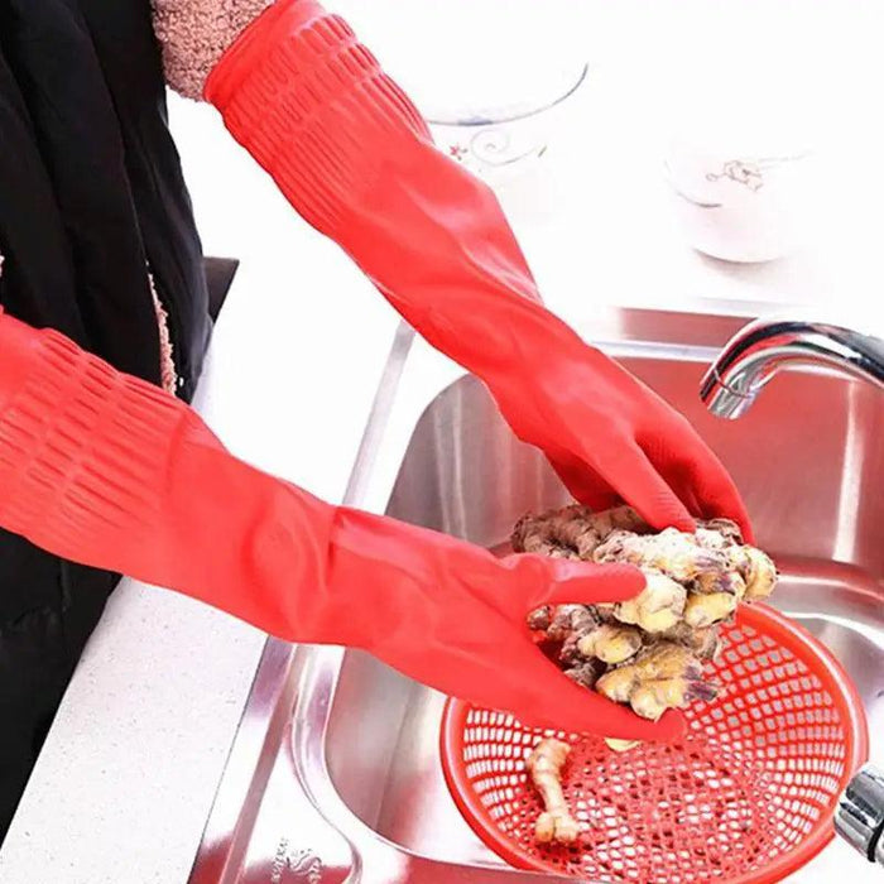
At what distance from the camera does the ginger root at (654, 618) appear?
The depth of the ginger root at (654, 618) is 1.29 m.
Need to know how long the red plastic strainer is before moving on.
In real life, the red plastic strainer is about 0.25 m long.
How much is the width of the ginger root at (654, 618)?
The ginger root at (654, 618) has a width of 0.14 m.
how far away is the red plastic strainer from the camera in this shot
The red plastic strainer appears at a camera distance of 1.50 m.
